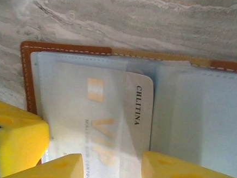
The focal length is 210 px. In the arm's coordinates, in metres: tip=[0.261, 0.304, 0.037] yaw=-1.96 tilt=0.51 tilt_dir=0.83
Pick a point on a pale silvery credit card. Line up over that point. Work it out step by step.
Pale silvery credit card: pixel (109, 115)
Spot straight below the gripper: (123, 149)
Error right in the picture ≈ -0.007 m
Error up in the picture ≈ 0.017 m
Picture right, in the arm's axes = (cos(yaw), sin(yaw)) = (cos(-1.96), sin(-1.96)) = (-0.379, -0.925)
Picture up, in the arm's axes = (-sin(yaw), cos(yaw)) = (0.925, -0.379)
Move = error right · picture right + error up · picture up = -0.007 · (-0.379, -0.925) + 0.017 · (0.925, -0.379) = (0.018, 0.000) m
Target = tip + move = (0.261, 0.304) + (0.018, 0.000) = (0.279, 0.304) m
Length of the move = √(0.018² + 0.000²) = 0.018 m
Lined up to begin with (within 0.02 m)? 0.018 < 0.02, so yes
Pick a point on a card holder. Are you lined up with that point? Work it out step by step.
Card holder: pixel (28, 76)
Spot straight below the gripper: (123, 149)
Error right in the picture ≈ -0.064 m
Error up in the picture ≈ 0.029 m
Picture right, in the arm's axes = (cos(yaw), sin(yaw)) = (cos(-1.96), sin(-1.96)) = (-0.379, -0.925)
Picture up, in the arm's axes = (-sin(yaw), cos(yaw)) = (0.925, -0.379)
Move = error right · picture right + error up · picture up = -0.064 · (-0.379, -0.925) + 0.029 · (0.925, -0.379) = (0.051, 0.048) m
Target = tip + move = (0.261, 0.304) + (0.051, 0.048) = (0.312, 0.352) m
Length of the move = √(0.051² + 0.048²) = 0.070 m
Lined up (within 0.02 m)? 0.070 ≥ 0.02, so no
